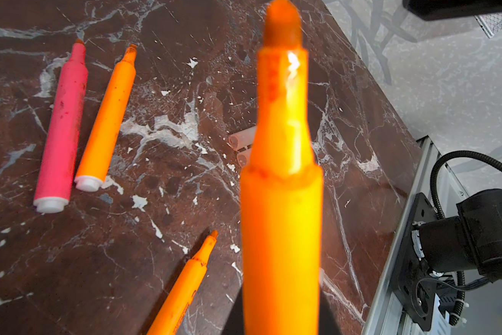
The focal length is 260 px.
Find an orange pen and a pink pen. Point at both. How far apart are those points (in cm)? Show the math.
Orange pen: pixel (282, 181), depth ≈ 4.5 cm
Pink pen: pixel (61, 145), depth ≈ 15.9 cm
Offset in the image plane ≈ 13.8 cm
Depth offset = 15.9 − 4.5 = 11.4 cm
Straight-line distance = √(offset in the image plane² + depth offset²) = √(13.8² + 11.4²) = 17.9 cm
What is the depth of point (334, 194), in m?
0.320
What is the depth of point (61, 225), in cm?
15.4
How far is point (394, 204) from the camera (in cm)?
39.8
